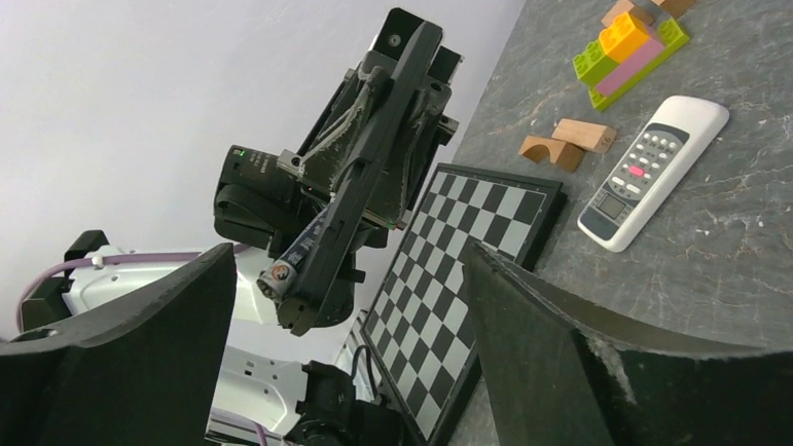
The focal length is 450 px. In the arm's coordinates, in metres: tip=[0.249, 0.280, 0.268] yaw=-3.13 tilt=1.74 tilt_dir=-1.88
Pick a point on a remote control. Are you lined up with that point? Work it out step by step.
Remote control: at (688, 121)
Where the gripper would land if lowered vertically: (349, 250)
Error right in the image ≈ 0.100 m
Error up in the image ≈ 0.201 m
Image right, in the arm's axes = (cos(yaw), sin(yaw)) = (cos(-3.13), sin(-3.13)) = (-1.000, -0.012)
Image up, in the arm's axes = (-sin(yaw), cos(yaw)) = (0.012, -1.000)
Move = error right × image right + error up × image up = 0.100 × (-1.000, -0.012) + 0.201 × (0.012, -1.000) = (-0.098, -0.202) m
Goal = tip + move = (0.249, 0.280) + (-0.098, -0.202) = (0.151, 0.078) m
Length of the move = √((-0.098)² + (-0.202)²) = 0.225 m
Lined up (within 0.02 m)? 0.225 ≥ 0.02, so no
